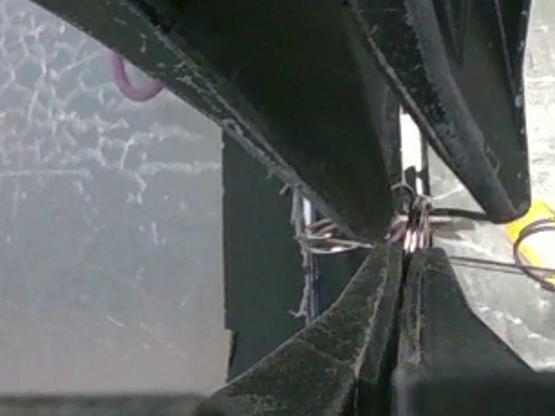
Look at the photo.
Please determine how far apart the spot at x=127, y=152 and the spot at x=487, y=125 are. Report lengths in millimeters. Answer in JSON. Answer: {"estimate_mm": 375}
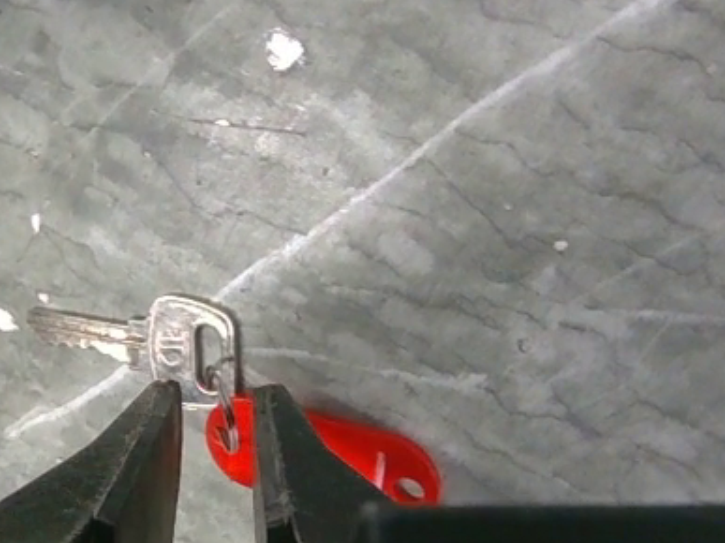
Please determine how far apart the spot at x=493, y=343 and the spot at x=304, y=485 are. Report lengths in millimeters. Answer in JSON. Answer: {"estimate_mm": 62}
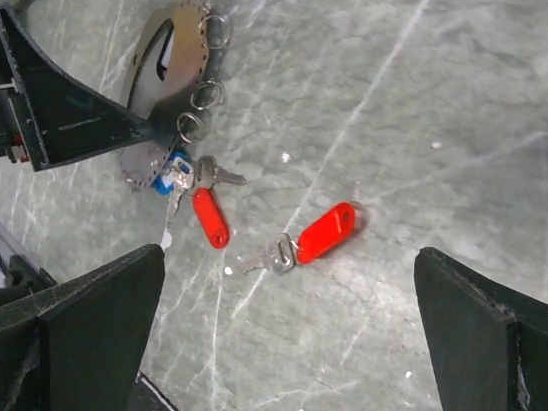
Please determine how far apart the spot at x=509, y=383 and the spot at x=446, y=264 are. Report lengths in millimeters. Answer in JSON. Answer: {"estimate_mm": 42}
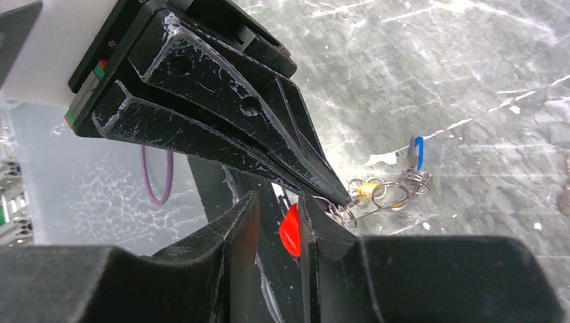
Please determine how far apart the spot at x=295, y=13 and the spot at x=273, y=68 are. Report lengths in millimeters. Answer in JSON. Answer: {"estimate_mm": 253}
